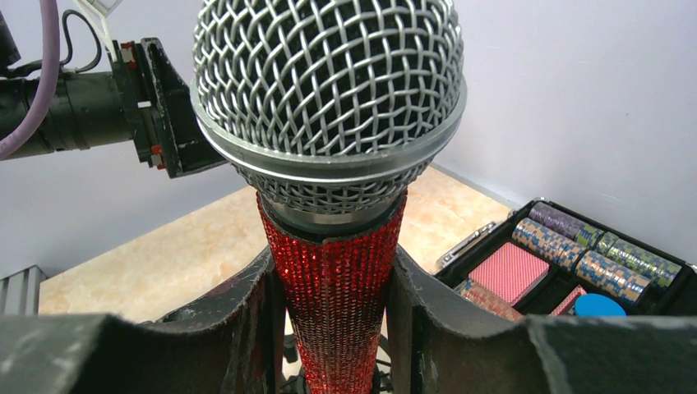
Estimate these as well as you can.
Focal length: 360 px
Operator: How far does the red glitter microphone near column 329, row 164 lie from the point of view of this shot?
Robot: About 0.061m from the camera.
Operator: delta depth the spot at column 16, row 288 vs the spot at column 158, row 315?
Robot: The spot at column 16, row 288 is 0.082m farther back.
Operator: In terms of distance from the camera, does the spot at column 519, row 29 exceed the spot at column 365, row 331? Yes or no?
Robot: Yes
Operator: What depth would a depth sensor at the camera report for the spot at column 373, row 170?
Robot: Roughly 0.064m from the viewpoint.
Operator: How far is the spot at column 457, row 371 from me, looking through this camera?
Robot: 0.053m, roughly.
